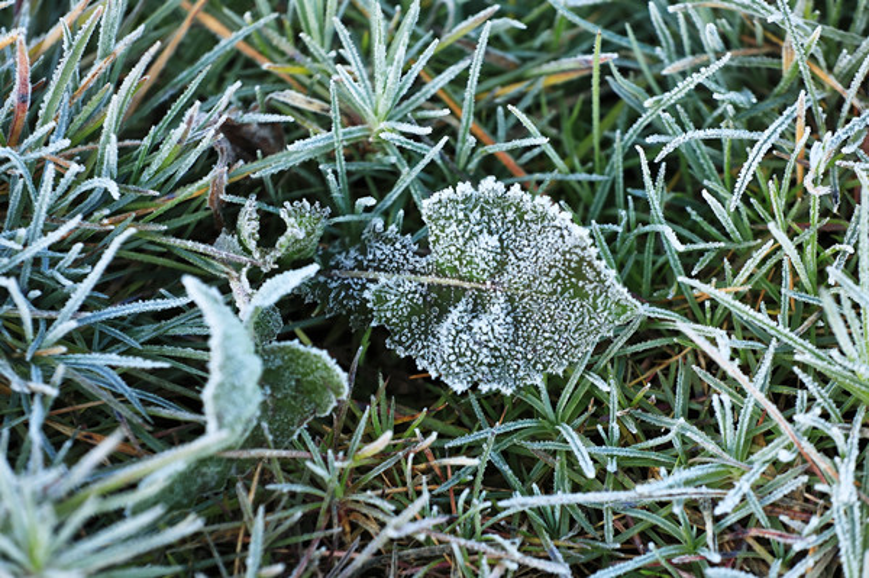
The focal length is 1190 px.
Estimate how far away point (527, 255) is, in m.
0.239
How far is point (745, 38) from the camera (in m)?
0.282
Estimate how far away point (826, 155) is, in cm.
24.1
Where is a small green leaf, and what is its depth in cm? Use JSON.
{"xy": [297, 387], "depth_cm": 22.7}
